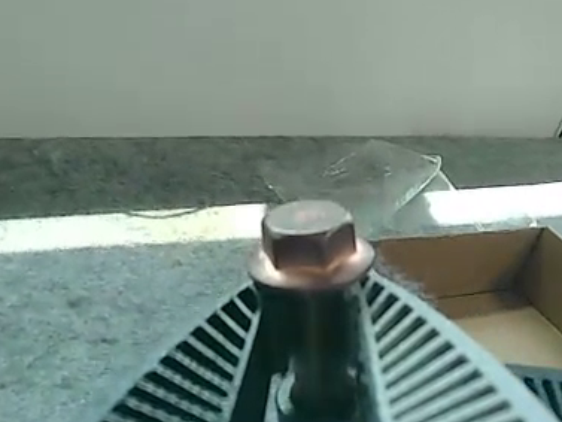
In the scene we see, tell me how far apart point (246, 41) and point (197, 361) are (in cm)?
52.8

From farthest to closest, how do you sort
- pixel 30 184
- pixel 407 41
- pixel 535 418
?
pixel 407 41, pixel 30 184, pixel 535 418

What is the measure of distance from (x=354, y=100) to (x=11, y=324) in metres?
0.40

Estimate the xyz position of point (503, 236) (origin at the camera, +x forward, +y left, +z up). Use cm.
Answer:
(46.7, -15.7, -1.8)

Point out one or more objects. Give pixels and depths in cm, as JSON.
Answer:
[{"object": "bolt", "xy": [310, 240], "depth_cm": 11.7}]

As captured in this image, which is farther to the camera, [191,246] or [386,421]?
[191,246]

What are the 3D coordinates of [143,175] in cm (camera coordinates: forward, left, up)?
(56.3, 11.3, 3.0)

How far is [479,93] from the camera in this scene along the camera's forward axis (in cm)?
72.1

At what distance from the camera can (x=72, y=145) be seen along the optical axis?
58.4 cm

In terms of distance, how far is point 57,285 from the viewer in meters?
0.43

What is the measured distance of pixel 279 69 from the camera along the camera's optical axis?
0.63 meters

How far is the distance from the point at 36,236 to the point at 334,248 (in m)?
0.39

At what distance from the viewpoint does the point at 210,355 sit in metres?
0.11

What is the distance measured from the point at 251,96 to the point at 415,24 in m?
0.18

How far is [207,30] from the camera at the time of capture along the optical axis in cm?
58.9

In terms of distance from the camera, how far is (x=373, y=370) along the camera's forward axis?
101 millimetres

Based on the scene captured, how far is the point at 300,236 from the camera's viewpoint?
117mm

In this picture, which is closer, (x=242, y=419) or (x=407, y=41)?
(x=242, y=419)
